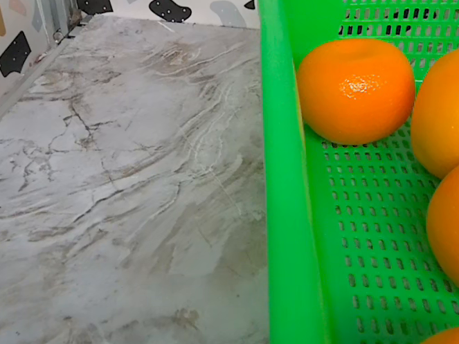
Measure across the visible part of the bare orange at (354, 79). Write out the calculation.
True size ≈ 6.4 cm
Edge pixels: (350, 39), (362, 143)
Apparent size = sqrt((362 - 350)^2 + (143 - 39)^2) = 105 px
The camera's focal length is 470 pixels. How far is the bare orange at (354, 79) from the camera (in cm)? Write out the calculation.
Distance = focal length * true size / apparent size = 470 * 6.4 / 105 = 28.6 cm
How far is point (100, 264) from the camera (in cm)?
26.0
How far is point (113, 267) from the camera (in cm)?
25.7
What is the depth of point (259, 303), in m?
0.235
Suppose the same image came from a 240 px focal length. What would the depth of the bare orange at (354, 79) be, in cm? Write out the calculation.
Distance = focal length * true size / apparent size = 240 * 6.4 / 105 = 14.6 cm
